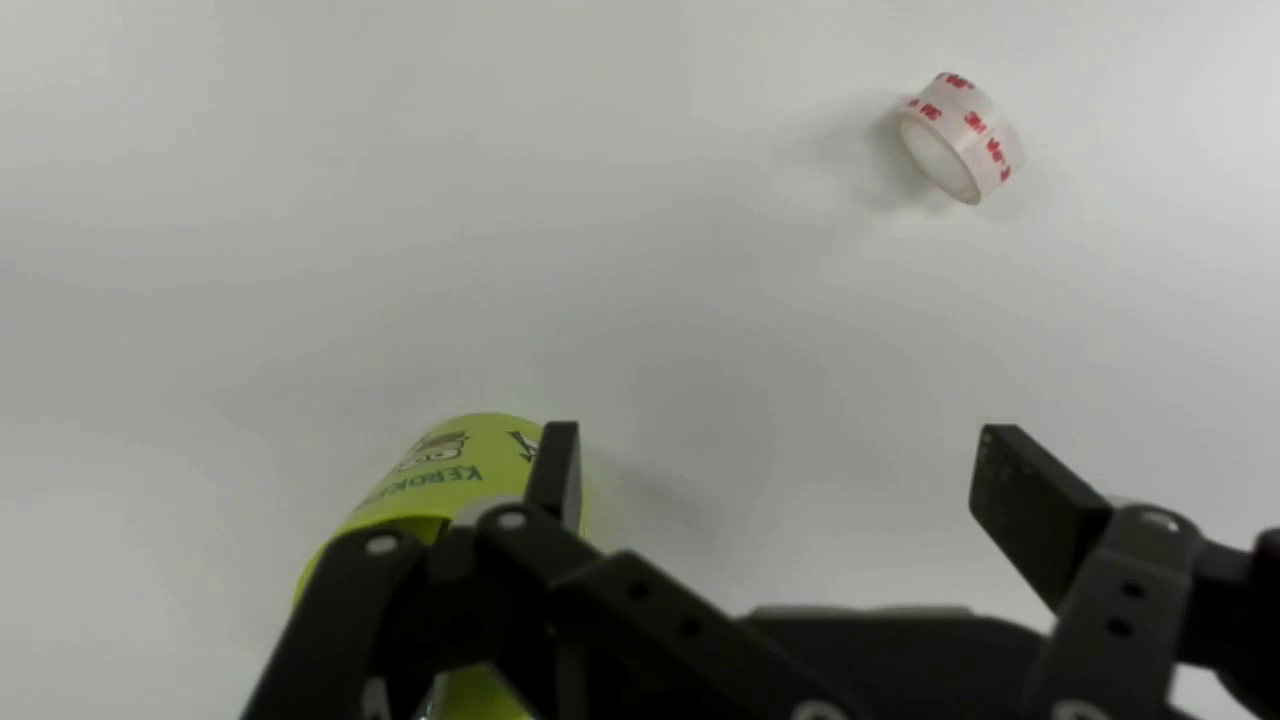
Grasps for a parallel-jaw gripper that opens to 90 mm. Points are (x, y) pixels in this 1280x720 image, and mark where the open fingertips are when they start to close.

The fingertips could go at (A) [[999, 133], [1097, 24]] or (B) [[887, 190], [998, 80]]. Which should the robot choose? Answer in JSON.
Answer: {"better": "B", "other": "finger_hits_object"}

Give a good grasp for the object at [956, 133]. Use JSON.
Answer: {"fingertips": [[888, 179], [998, 93]]}

